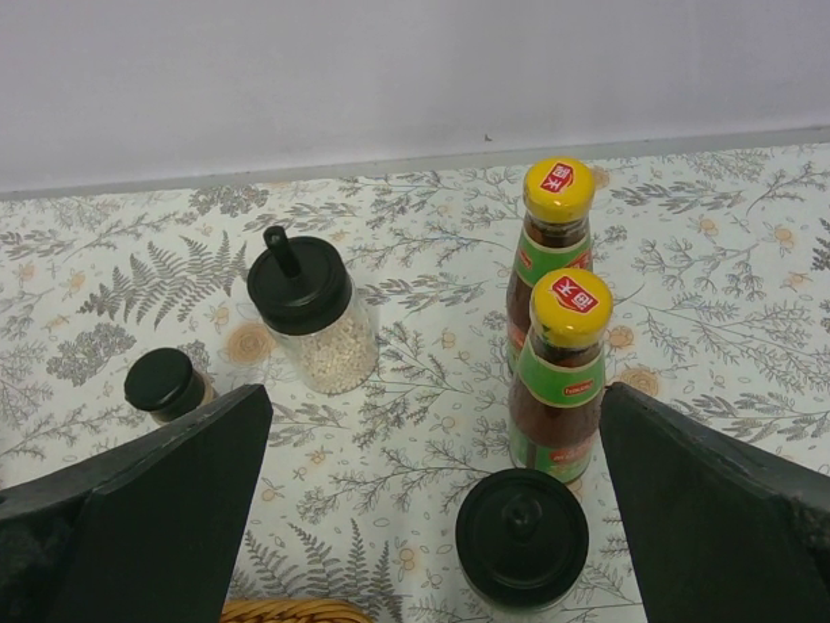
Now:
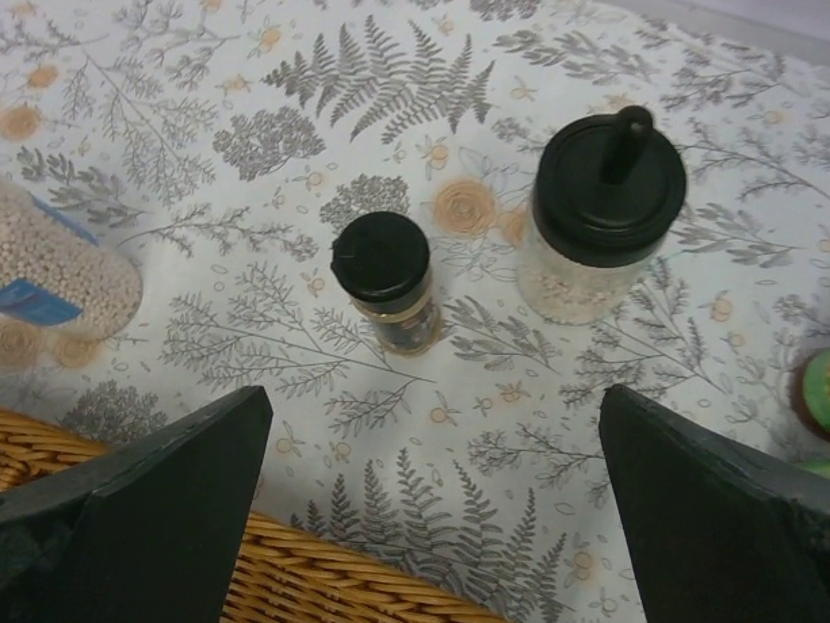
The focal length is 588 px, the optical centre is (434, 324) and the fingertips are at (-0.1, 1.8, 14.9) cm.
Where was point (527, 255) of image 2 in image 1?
[291, 353]
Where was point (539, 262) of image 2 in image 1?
[295, 352]
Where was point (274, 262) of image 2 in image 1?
[113, 435]
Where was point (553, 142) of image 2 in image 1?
[253, 269]
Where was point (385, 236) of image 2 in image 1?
[158, 364]
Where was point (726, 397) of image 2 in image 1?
[470, 395]
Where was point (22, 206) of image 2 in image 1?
out of view
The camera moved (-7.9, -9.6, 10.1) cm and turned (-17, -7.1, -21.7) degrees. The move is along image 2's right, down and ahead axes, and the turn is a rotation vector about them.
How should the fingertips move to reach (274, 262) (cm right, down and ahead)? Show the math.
Match in image 1: (113, 435)
Lens distortion: small
Corrected for the turn = (113, 435) rotated by (17, 7.1, 21.7) degrees = (211, 153)
Parallax in y = 153 - 262 = -109 px
Pixels from centre = 153 - 324 = -171 px
Depth = (focal length * move down - pixels from centre * move ahead) / parallax = (588 * (-9.6) - (-171) * 10.1) / (-109) = (-5644.8 - (-1727.1)) / (-109) = -3917.7 / (-109) = 35.9 cm
Right of the camera = (x - centre x) * depth / focal length = (274 - 434) * 35.9 / 588 = -9.8 cm
Down from the camera = (y - centre y) * depth / focal length = (262 - 324) * 35.9 / 588 = -3.8 cm
From the fingertips = (right, down, depth) - fingertips = (-9.8, -3.8, 35.9) - (-0.1, 1.8, 14.9) = (-9.7, -5.6, 21.0) cm
Would the fingertips close on that exact spot? no
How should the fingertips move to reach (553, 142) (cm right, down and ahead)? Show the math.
Match in image 1: (253, 269)
Lens distortion: small
Corrected for the turn = (253, 269) rotated by (17, 7.1, 21.7) degrees = (385, 35)
Parallax in x = 385 - 553 = -168 px
Pixels from centre = 385 - 434 = -49 px
Depth = (focal length * move right - pixels from centre * move ahead) / parallax = (588 * (-7.9) - (-49) * 10.1) / (-168) = (-4645.2 - (-494.9)) / (-168) = -4150.3 / (-168) = 24.7 cm
Right of the camera = (x - centre x) * depth / focal length = (553 - 434) * 24.7 / 588 = 5.0 cm
Down from the camera = (y - centre y) * depth / focal length = (142 - 324) * 24.7 / 588 = -7.6 cm
From the fingertips = (right, down, depth) - fingertips = (5.0, -7.6, 24.7) - (-0.1, 1.8, 14.9) = (5.1, -9.4, 9.8) cm
Would the fingertips close on that exact spot? no
